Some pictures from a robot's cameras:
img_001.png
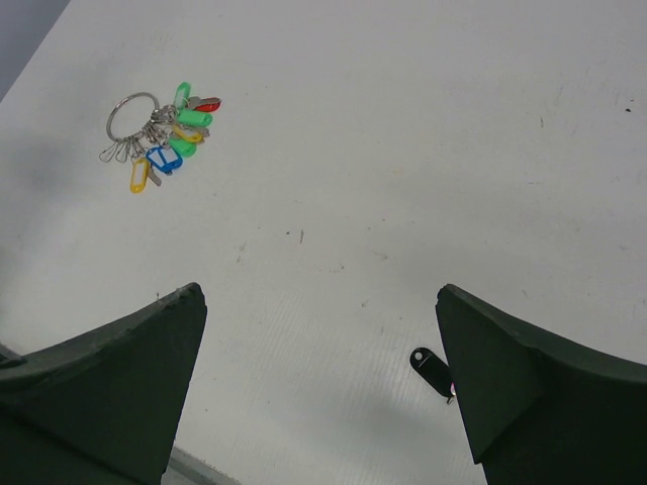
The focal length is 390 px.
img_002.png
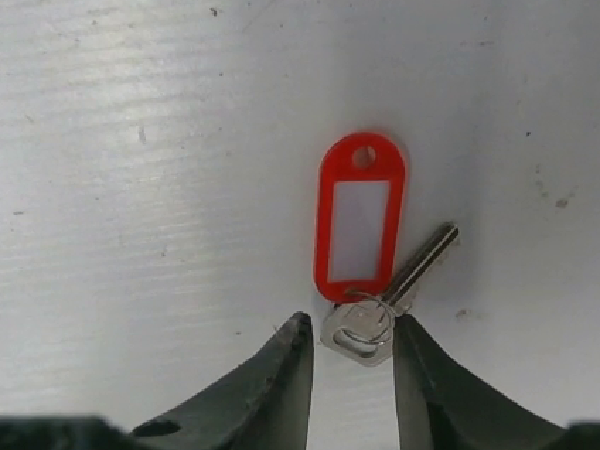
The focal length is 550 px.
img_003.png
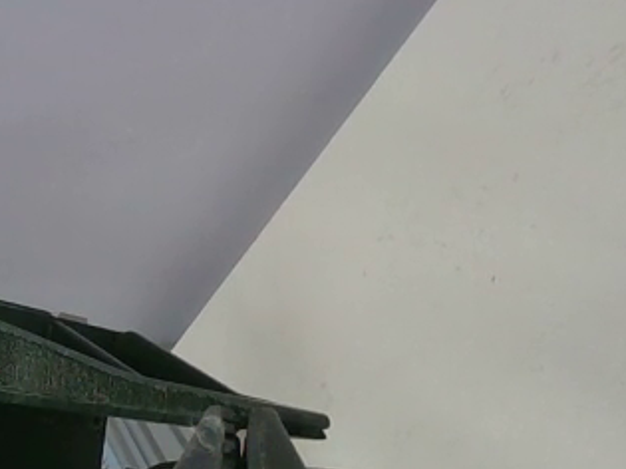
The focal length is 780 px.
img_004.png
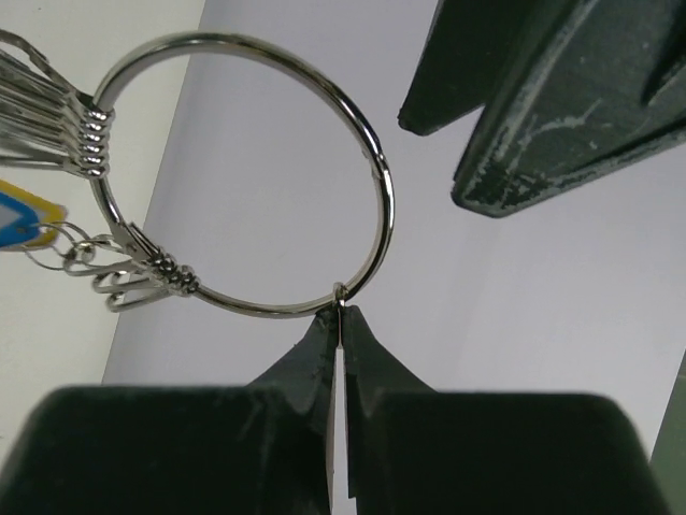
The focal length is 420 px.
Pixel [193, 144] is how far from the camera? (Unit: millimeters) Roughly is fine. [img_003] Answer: 816mm.
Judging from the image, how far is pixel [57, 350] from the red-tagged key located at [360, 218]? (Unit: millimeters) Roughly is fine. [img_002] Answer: 101mm.
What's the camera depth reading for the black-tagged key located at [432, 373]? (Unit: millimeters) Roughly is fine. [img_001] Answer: 330mm.
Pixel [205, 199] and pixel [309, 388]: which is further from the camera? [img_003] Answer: Pixel [205, 199].
